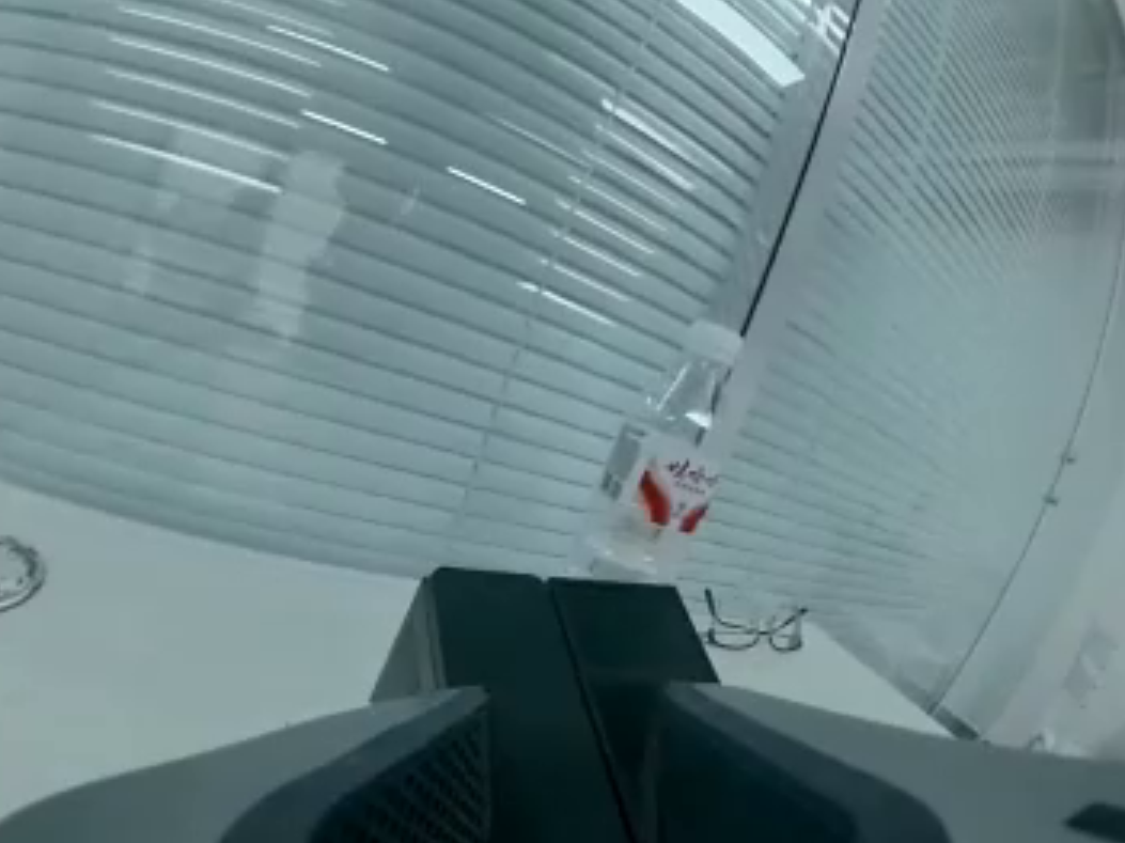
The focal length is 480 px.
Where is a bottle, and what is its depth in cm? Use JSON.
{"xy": [655, 485], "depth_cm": 25.9}
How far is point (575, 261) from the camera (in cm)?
33.0
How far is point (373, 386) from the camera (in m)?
0.307
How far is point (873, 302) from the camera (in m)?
0.449
